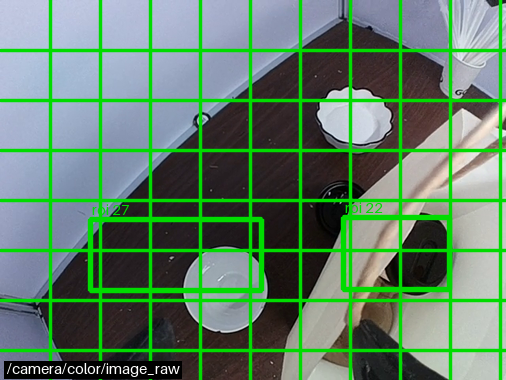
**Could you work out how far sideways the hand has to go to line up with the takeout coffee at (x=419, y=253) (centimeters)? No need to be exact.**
Estimate: 16 cm to the right.

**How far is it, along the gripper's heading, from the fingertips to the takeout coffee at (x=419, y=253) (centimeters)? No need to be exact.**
Looks like 13 cm.

